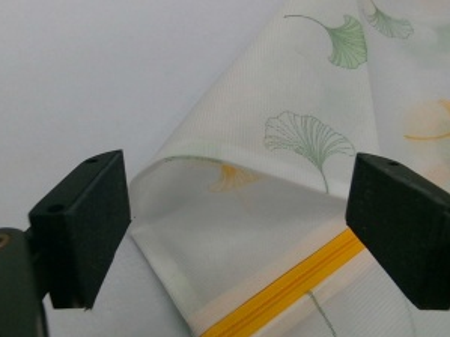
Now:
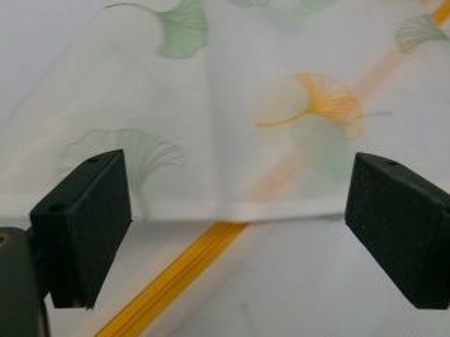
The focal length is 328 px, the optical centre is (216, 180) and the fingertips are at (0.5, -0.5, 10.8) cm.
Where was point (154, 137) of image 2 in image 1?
[329, 127]
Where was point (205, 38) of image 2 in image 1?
[366, 55]
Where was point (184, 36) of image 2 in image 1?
[350, 51]
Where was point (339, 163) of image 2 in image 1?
out of view
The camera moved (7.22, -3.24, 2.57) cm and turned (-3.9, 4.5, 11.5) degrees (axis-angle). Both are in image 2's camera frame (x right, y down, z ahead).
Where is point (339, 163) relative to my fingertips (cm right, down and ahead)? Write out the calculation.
Same point in image 1: out of view, so can't triangulate
Estimated depth ≈ 17.1 cm
Right of the camera = (x − centre x) × depth ÷ focal length = (339 − 216) × 17.1 ÷ 328 = 6.4 cm
Down from the camera = (y − centre y) × depth ÷ focal length = (163 − 180) × 17.1 ÷ 328 = -0.9 cm
Offset = (right, down, depth) − fingertips = (6.4, -0.9, 17.1) − (0.5, -0.5, 10.8) = (5.9, -0.4, 6.3) cm
Is that point where the fingertips would close? no
